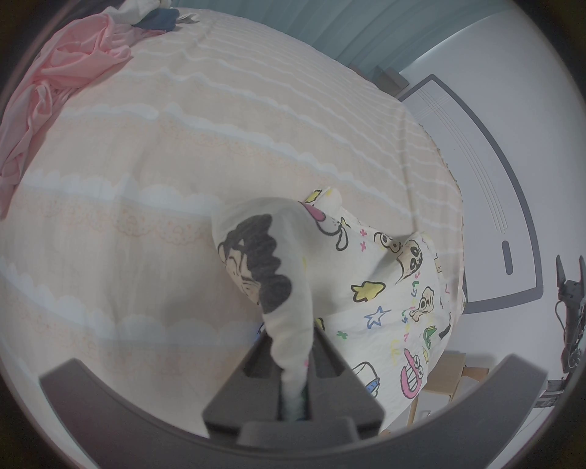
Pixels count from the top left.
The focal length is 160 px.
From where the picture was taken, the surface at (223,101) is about 0.124 meters away.
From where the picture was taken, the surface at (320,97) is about 0.240 meters away.
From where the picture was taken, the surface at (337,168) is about 0.179 meters away.
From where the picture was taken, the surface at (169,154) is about 0.087 meters away.
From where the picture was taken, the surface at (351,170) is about 0.196 meters away.
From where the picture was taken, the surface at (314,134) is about 0.179 meters away.
